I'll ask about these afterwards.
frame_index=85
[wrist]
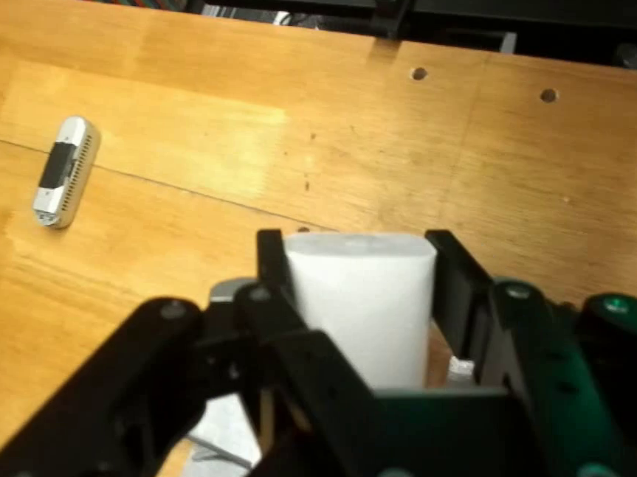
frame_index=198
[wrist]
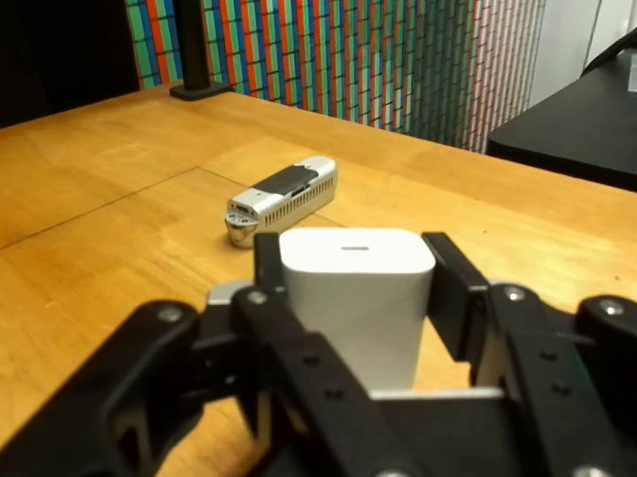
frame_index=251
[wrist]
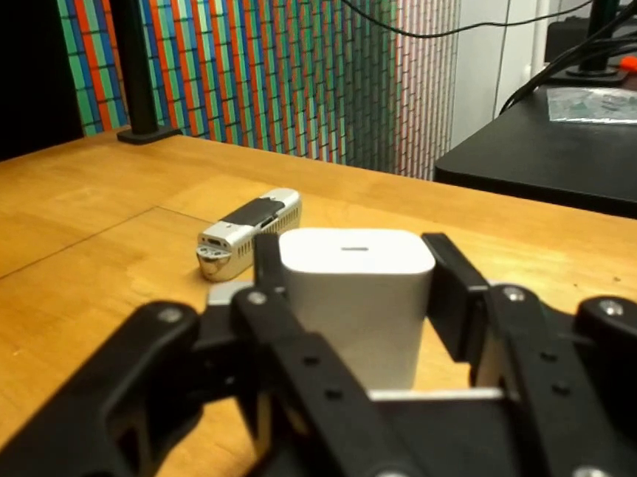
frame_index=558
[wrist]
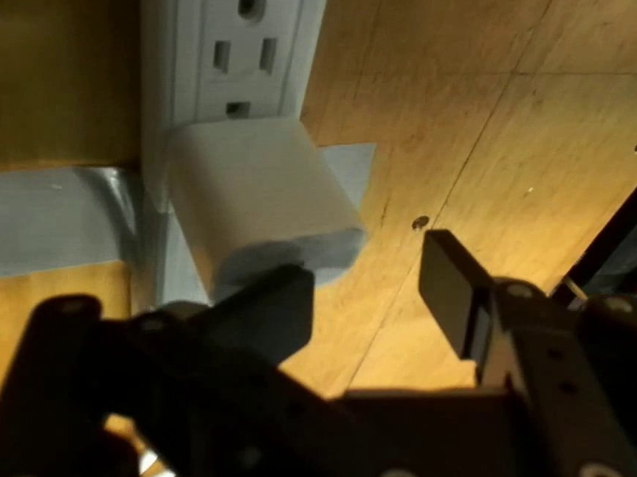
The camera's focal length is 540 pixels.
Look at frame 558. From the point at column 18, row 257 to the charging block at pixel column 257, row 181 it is 107 millimeters.
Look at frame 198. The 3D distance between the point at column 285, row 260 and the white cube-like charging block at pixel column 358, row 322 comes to 26 millimeters.
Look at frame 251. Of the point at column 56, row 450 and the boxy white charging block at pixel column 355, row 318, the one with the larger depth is the boxy white charging block at pixel column 355, row 318.
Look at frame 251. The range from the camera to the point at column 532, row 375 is 93 millimeters.
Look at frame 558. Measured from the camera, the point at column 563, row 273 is 381 millimeters away.
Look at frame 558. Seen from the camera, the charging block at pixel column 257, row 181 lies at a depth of 137 millimeters.
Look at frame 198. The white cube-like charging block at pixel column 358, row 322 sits 149 millimeters from the camera.
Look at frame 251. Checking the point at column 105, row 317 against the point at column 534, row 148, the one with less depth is the point at column 105, row 317.
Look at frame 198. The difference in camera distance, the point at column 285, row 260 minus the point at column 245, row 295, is 23 millimeters.
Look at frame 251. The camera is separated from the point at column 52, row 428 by 80 millimeters.
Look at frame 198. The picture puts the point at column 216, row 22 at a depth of 787 millimeters.
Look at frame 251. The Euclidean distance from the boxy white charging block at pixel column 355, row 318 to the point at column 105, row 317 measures 164 millimeters.
